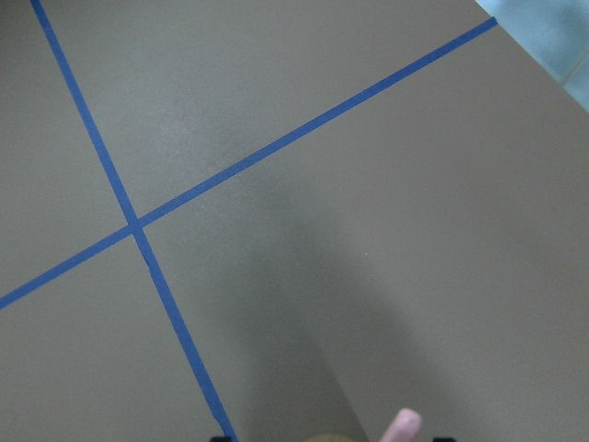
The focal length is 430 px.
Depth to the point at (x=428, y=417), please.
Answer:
Roughly 0.311 metres
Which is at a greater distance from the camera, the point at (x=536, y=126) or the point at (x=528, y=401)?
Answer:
The point at (x=536, y=126)
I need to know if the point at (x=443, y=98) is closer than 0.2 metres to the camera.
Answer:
No
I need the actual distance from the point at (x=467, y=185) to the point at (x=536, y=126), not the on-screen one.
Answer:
Roughly 0.084 metres
